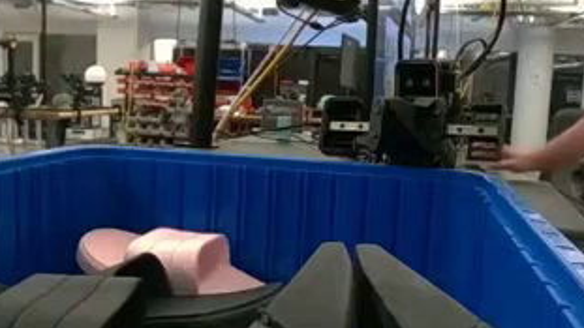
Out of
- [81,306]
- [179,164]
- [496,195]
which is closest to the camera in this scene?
[81,306]

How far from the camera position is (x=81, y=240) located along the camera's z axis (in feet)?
1.92

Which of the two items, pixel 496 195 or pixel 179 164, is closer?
pixel 496 195

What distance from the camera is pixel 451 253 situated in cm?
55.7

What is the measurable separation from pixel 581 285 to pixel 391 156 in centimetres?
41.3

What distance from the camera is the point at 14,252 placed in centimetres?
52.3

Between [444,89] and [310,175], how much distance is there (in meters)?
0.16

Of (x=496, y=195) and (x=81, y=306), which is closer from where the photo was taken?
(x=81, y=306)

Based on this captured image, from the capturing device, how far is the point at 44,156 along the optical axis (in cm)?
57.5

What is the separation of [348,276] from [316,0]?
131.3 centimetres

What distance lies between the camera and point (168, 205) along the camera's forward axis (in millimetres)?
639

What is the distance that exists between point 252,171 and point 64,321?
12.05 inches

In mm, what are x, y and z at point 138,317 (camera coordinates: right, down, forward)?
(-99, 100, 394)

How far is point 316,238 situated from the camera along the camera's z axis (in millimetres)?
609

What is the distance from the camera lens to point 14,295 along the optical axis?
0.36 meters

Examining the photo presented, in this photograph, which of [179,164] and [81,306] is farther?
[179,164]

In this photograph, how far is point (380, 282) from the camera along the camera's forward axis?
0.09 metres

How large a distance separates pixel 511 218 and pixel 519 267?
7.3 cm

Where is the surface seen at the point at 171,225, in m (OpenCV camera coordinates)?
(-0.126, 0.065, 0.640)

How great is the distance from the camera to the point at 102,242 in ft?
1.90

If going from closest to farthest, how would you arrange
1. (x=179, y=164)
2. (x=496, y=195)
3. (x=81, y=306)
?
(x=81, y=306) → (x=496, y=195) → (x=179, y=164)

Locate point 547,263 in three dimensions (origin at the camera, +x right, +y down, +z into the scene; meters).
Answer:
(0.119, 0.046, 0.281)
